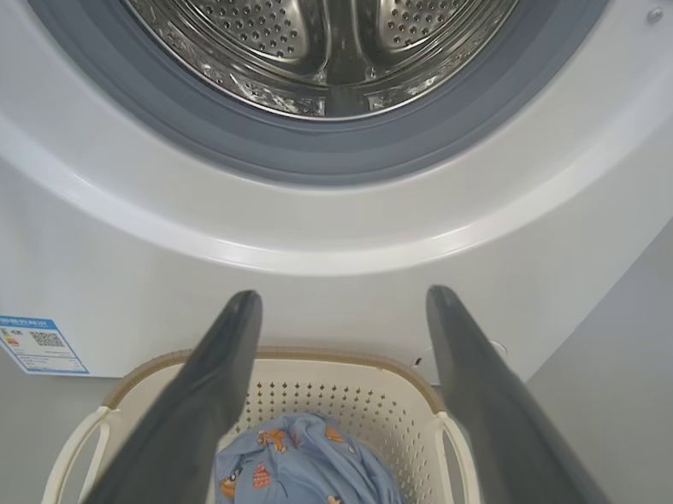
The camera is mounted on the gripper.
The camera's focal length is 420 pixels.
1. For this photo, is the surface at x=105, y=365 or the surface at x=579, y=225 closer to the camera?
The surface at x=579, y=225
2. At what distance from the camera does the surface at x=626, y=27 appear?
8.9 inches
3. Estimate the real-world distance between the surface at x=463, y=365 and the surface at x=628, y=395.
23.2 inches
